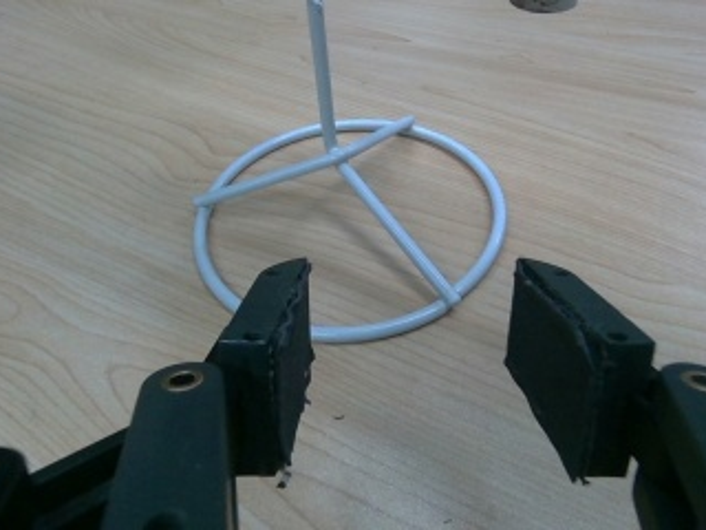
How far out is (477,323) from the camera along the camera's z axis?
17.0 centimetres

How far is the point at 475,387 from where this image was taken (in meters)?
0.154

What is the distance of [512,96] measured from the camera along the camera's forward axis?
10.54 inches

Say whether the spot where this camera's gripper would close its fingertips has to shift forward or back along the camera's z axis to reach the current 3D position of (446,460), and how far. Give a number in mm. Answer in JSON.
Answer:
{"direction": "forward", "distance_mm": 28}

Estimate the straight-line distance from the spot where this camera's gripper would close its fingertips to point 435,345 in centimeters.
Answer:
5.9

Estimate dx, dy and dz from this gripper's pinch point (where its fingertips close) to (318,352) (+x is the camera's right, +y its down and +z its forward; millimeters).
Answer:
(-25, 22, 56)

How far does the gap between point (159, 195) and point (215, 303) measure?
7.8cm

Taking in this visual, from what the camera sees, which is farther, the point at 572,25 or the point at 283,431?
the point at 572,25

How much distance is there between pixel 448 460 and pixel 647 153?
181mm

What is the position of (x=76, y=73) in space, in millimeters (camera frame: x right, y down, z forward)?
(-186, -129, 327)

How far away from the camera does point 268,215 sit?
217mm

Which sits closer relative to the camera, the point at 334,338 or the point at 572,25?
the point at 334,338

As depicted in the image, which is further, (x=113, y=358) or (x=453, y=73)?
(x=453, y=73)

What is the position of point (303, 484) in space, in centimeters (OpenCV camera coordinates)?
(-1.4, 6.4, 13.9)

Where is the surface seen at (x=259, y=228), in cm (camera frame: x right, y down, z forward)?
(-4.1, -1.6, 21.2)

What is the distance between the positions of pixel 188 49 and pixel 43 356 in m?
0.245

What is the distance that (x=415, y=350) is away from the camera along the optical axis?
16.5 centimetres

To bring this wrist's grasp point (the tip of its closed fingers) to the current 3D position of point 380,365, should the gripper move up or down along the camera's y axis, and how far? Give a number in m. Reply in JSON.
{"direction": "down", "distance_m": 0.026}

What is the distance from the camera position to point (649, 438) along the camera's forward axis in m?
0.066

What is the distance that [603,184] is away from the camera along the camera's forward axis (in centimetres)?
21.3

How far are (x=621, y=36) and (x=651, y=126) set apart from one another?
10.7 centimetres

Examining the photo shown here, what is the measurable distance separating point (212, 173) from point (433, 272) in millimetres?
129

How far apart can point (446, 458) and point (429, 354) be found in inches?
1.39

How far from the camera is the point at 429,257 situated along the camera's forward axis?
0.632 ft

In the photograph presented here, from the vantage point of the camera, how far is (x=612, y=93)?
0.263m

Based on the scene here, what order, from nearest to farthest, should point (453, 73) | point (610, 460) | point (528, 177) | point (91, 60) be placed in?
point (610, 460) → point (528, 177) → point (453, 73) → point (91, 60)

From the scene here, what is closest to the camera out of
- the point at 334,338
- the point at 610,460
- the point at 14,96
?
the point at 610,460
